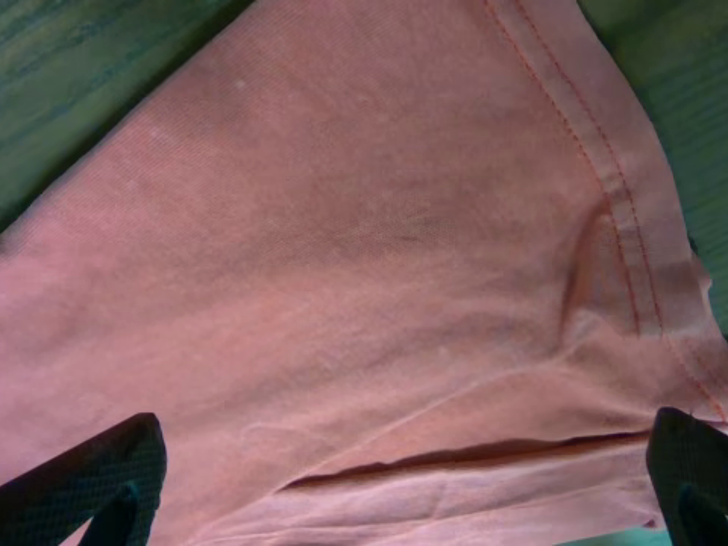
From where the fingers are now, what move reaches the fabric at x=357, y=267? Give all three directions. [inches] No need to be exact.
1 in to the left, 0 in up and 3 in forward

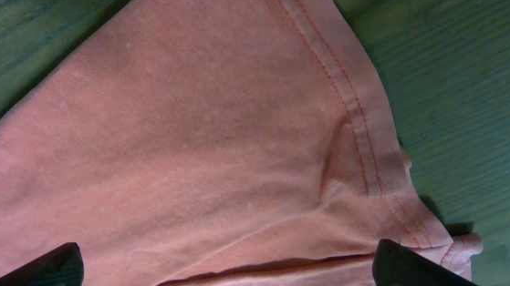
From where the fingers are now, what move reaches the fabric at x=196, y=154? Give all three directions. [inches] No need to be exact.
1 in to the left, 0 in up and 3 in forward

